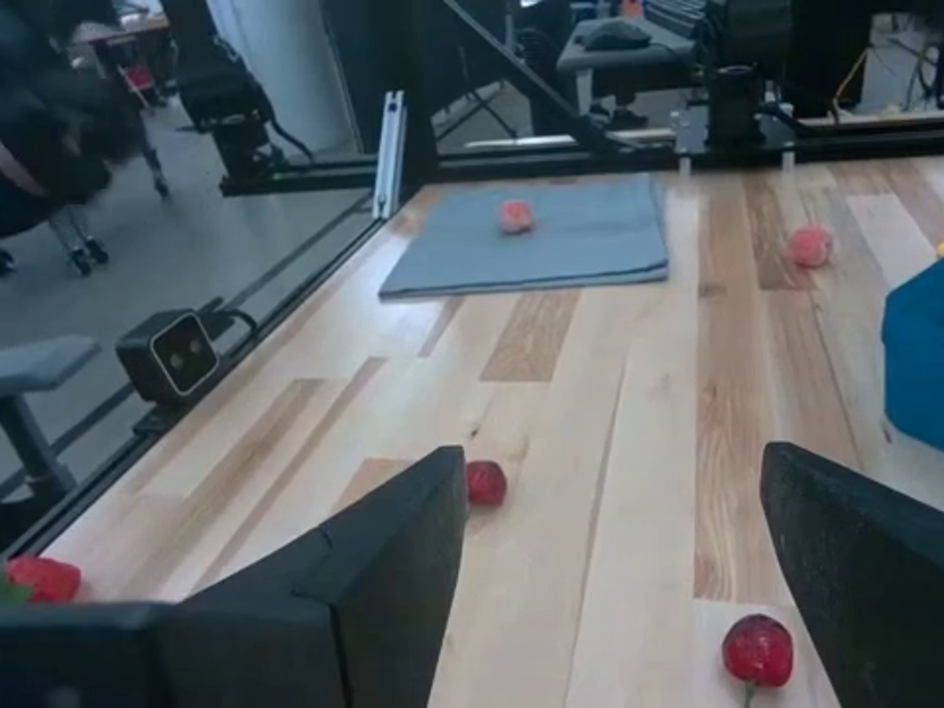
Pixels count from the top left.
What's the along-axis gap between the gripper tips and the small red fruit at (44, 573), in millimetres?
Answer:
128
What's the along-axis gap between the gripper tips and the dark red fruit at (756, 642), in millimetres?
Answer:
72
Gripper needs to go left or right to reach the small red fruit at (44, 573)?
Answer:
left
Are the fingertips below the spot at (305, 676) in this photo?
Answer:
no
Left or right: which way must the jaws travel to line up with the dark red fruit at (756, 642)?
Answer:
right
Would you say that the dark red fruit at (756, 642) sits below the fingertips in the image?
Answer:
yes
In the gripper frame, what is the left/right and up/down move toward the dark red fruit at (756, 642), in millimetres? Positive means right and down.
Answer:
58, 110
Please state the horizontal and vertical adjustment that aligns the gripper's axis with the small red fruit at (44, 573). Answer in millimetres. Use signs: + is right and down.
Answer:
-233, 129
